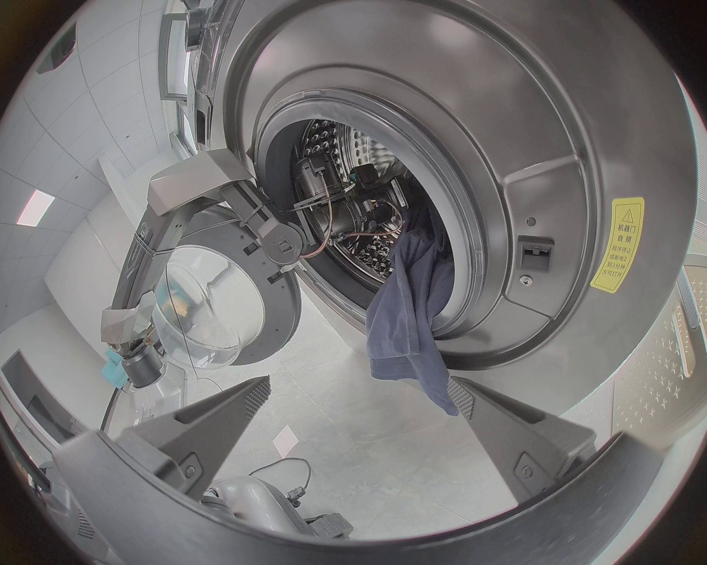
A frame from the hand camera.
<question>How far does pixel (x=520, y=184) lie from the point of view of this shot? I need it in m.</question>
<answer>Around 0.070 m.</answer>
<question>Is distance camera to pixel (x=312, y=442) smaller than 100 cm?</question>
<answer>yes</answer>
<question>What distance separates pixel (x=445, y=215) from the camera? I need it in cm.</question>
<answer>Close to 11.5 cm.</answer>
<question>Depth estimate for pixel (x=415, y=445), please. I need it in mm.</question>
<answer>Around 371 mm.</answer>
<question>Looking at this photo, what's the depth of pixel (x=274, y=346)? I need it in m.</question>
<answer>The camera is 0.481 m from pixel (x=274, y=346).</answer>
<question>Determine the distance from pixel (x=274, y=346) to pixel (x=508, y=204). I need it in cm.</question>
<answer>54.3 cm</answer>
